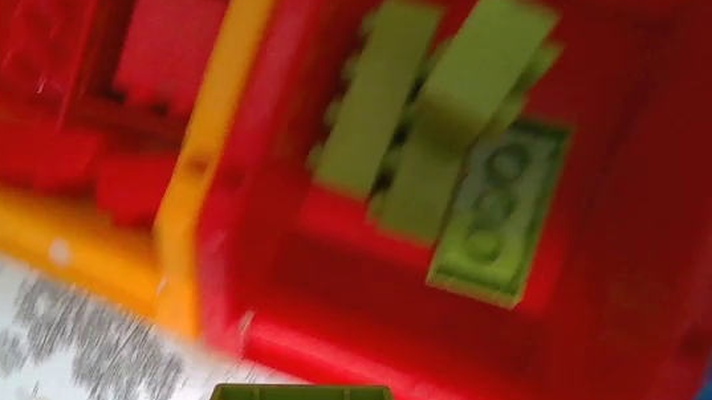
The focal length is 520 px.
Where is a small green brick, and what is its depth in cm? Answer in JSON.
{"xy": [401, 29], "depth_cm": 16.5}
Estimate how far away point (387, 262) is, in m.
0.20
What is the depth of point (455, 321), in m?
0.19
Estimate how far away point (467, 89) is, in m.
0.13
